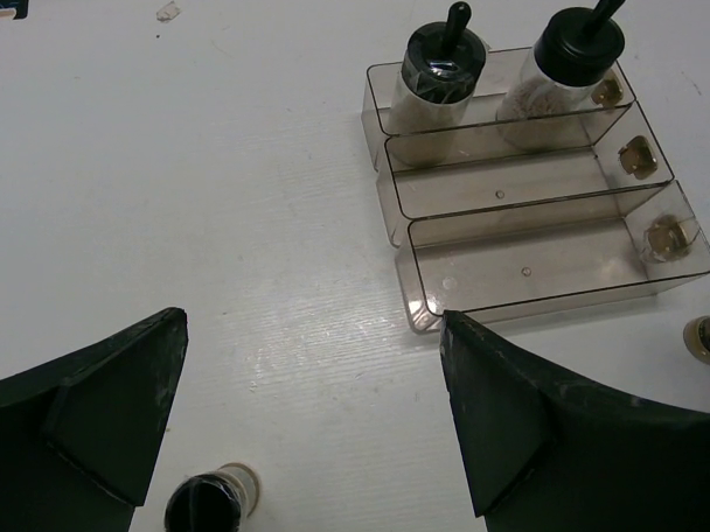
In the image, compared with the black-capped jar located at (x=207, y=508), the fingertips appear higher.
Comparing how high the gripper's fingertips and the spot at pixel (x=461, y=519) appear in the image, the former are higher.
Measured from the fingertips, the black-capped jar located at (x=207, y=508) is 16 cm away.
